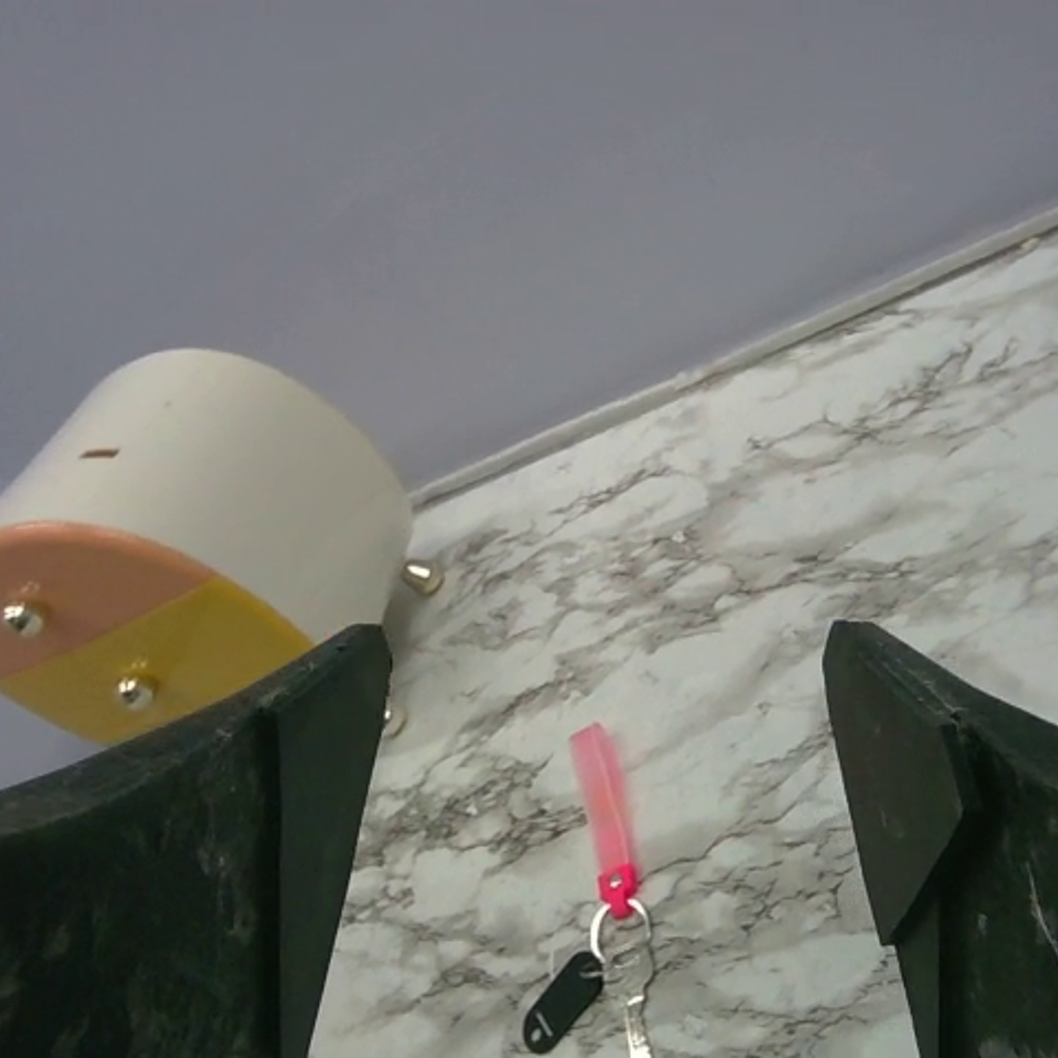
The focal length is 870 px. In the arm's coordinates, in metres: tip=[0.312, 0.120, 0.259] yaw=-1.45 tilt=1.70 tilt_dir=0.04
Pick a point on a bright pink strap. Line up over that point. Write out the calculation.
Bright pink strap: pixel (594, 754)
Spot straight below the gripper: (1005, 1049)
Gap right in the image ≈ -0.168 m
Gap up in the image ≈ 0.176 m
Image right, in the arm's axes = (cos(yaw), sin(yaw)) = (cos(-1.45), sin(-1.45)) = (0.121, -0.993)
Image up, in the arm's axes = (-sin(yaw), cos(yaw)) = (0.993, 0.121)
Move = gap right × image right + gap up × image up = -0.168 × (0.121, -0.993) + 0.176 × (0.993, 0.121) = (0.154, 0.188) m
Goal = tip + move = (0.312, 0.120) + (0.154, 0.188) = (0.466, 0.308) m
Length of the move = √(0.154² + 0.188²) = 0.243 m
Lined up before the move (within 0.02 m)? 0.243 ≥ 0.02, so no
